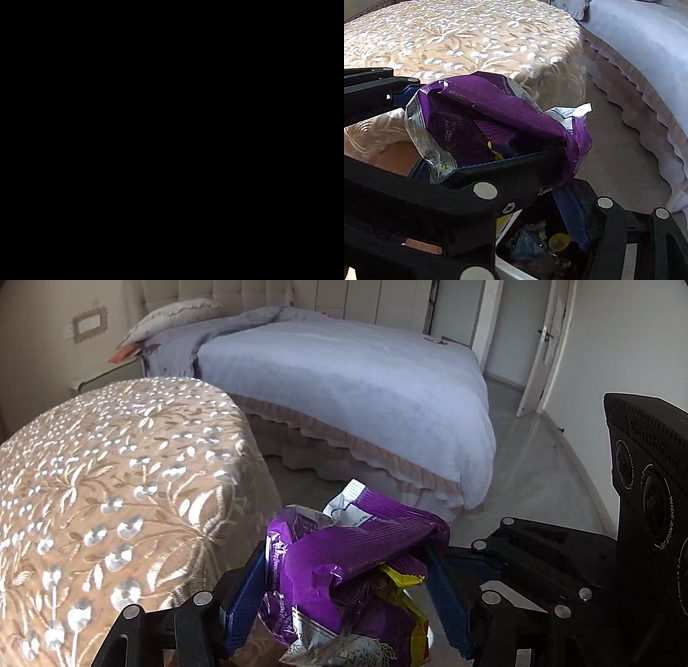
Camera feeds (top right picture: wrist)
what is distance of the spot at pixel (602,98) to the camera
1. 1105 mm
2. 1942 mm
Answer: 1
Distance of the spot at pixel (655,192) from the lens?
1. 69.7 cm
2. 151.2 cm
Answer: 1
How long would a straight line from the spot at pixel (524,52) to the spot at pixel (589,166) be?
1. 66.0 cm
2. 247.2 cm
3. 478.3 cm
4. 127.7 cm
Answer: 1
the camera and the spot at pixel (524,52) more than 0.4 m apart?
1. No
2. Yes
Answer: 1
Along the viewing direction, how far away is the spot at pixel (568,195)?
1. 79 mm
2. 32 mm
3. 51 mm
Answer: 1
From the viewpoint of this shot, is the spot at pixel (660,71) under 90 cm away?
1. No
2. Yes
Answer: 2
